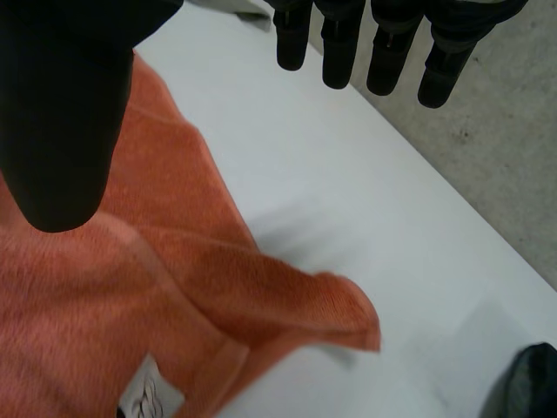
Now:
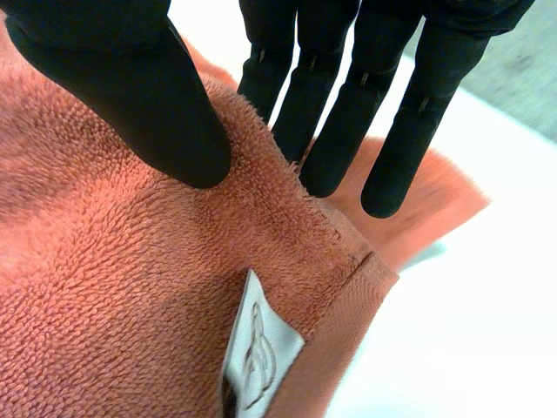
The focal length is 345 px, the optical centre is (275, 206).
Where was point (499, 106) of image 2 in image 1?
[443, 167]
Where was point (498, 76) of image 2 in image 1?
[446, 141]
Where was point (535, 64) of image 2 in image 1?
[476, 140]
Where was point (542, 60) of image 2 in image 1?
[482, 137]
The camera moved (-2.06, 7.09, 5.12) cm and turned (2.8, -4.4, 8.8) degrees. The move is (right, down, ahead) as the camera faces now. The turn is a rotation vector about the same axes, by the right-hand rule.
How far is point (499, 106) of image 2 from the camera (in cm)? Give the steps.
In image 1: (443, 167)
Lens distortion: small
With the camera's turn undone = (443, 167) rotated by (-2.8, 4.4, -8.8) degrees = (469, 155)
Shift in y = 155 − 106 = 49 px
Pixels from centre = 155 − 206 = -51 px
Depth = (focal length × move down − pixels from centre × move ahead) ÷ shift = (345 × 7.09 − (-51) × 5.12) ÷ 49 = (2446.05 − (-261.12)) ÷ 49 = 2707.17 ÷ 49 = 55.2 cm
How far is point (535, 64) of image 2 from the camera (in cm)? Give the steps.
In image 1: (476, 140)
Lens distortion: small
With the camera's turn undone = (476, 140) rotated by (-2.8, 4.4, -8.8) degrees = (499, 121)
Shift in y = 121 − 64 = 57 px
Pixels from centre = 121 − 206 = -85 px
Depth = (focal length × move down − pixels from centre × move ahead) ÷ shift = (345 × 7.09 − (-85) × 5.12) ÷ 57 = (2446.05 − (-435.2)) ÷ 57 = 2881.25 ÷ 57 = 50.5 cm
